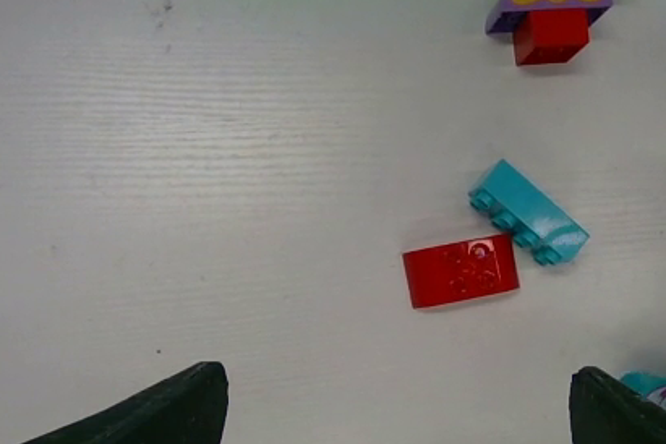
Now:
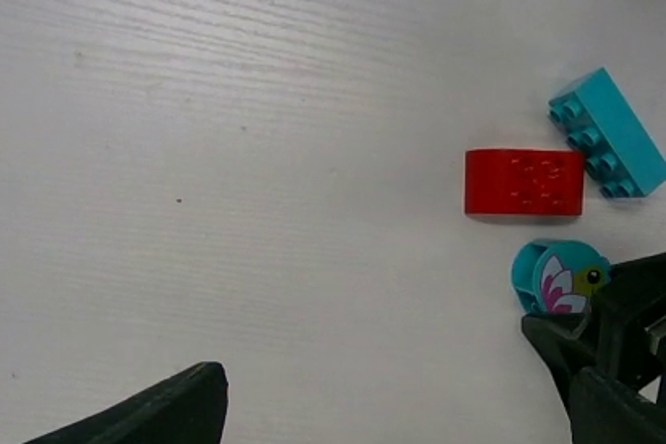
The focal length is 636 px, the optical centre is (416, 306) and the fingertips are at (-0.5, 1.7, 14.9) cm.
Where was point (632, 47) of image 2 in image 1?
[533, 129]
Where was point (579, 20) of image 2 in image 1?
[479, 117]
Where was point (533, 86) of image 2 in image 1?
[451, 182]
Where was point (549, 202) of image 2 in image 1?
[486, 284]
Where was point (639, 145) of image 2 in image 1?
[553, 218]
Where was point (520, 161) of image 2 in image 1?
[450, 254]
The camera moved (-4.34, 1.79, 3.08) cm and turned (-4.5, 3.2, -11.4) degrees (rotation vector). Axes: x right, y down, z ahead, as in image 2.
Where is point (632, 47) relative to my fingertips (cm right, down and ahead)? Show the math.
Same point in image 1: (533, 129)
Lens distortion: small
Without the rotation = (533, 129) rotated by (4.5, -3.2, 11.4) degrees = (537, 100)
Disparity in x = 537 − 632 = -95 px
Pixels from centre = 537 − 416 = 121 px
Depth = (focal length × move right − pixels from centre × move ahead) ÷ disparity = (636 × (-4.34) − 121 × 3.08) ÷ (-95) = (-2760.24 − 372.68) ÷ (-95) = -3132.92 ÷ (-95) = 33.0 cm
Right of the camera ≈ 11.3 cm
Down from the camera ≈ -13.5 cm
From the fingertips = (right, down, depth) − fingertips = (11.3, -13.5, 33.0) − (-0.5, 1.7, 14.9) = (11.8, -15.2, 18.1) cm
If I closed now, would that point be between the fingertips? no
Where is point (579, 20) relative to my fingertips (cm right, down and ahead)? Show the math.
Same point in image 1: (479, 117)
Lens distortion: small
Without the rotation = (479, 117) rotated by (4.5, -3.2, 11.4) degrees = (486, 76)
Disparity in x = 486 − 579 = -93 px
Pixels from centre = 486 − 416 = 70 px
Depth = (focal length × move right − pixels from centre × move ahead) ÷ disparity = (636 × (-4.34) − 70 × 3.08) ÷ (-93) = (-2760.24 − 215.6) ÷ (-93) = -2975.84 ÷ (-93) = 32.0 cm
Right of the camera ≈ 8.3 cm
Down from the camera ≈ -14.6 cm
From the fingertips = (right, down, depth) − fingertips = (8.3, -14.6, 32.0) − (-0.5, 1.7, 14.9) = (8.8, -16.3, 17.1) cm
If I closed now, would that point be between the fingertips? no
